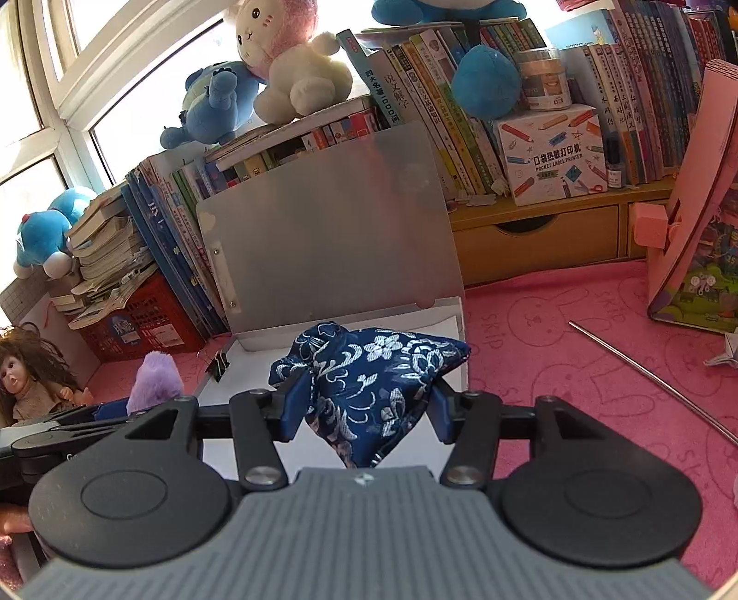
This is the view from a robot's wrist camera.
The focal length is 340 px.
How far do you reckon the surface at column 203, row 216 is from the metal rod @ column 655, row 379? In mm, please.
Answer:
About 538 millimeters, straight-line.
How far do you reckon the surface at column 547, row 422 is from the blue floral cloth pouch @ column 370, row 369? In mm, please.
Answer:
About 65 millimeters, straight-line.
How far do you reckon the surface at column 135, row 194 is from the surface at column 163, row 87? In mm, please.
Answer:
About 320 millimeters, straight-line.
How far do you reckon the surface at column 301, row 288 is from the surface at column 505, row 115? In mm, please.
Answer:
About 310 millimeters, straight-line.
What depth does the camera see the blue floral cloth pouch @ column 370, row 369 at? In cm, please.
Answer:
Maybe 12.1 centimeters.
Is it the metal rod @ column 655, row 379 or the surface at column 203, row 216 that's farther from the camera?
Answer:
The surface at column 203, row 216, by depth.
